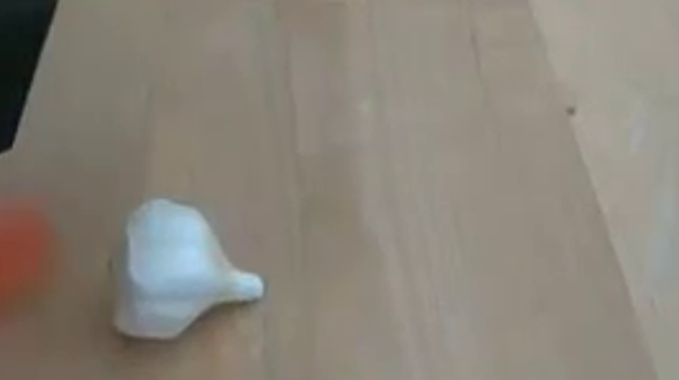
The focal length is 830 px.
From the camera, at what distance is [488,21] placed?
32.0 centimetres

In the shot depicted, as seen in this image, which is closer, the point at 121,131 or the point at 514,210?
the point at 514,210

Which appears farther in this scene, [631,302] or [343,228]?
[343,228]

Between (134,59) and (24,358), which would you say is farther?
(134,59)

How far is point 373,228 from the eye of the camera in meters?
0.252

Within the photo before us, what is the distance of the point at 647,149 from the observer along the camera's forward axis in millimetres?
273

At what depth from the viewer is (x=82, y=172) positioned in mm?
270

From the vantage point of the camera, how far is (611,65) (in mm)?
303

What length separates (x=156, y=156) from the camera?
274 millimetres

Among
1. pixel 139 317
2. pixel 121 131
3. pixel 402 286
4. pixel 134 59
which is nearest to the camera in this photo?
pixel 139 317

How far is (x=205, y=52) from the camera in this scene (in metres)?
0.308

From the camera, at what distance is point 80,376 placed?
22.1 centimetres

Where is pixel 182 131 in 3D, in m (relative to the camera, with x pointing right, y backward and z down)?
(-0.050, -0.282, -0.018)

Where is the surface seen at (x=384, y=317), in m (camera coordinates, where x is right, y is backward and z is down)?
(0.013, -0.231, 0.036)

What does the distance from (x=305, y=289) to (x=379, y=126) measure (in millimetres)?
71

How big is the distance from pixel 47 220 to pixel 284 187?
0.070 m

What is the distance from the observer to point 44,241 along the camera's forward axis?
25.2 centimetres

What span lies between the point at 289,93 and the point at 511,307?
0.367 feet

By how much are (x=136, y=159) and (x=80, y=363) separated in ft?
0.244

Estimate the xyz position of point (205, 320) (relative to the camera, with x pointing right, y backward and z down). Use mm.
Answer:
(-36, -232, 36)

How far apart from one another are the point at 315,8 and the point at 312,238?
0.111m

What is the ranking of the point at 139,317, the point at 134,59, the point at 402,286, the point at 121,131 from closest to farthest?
the point at 139,317 < the point at 402,286 < the point at 121,131 < the point at 134,59

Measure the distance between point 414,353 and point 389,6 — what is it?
15.5cm
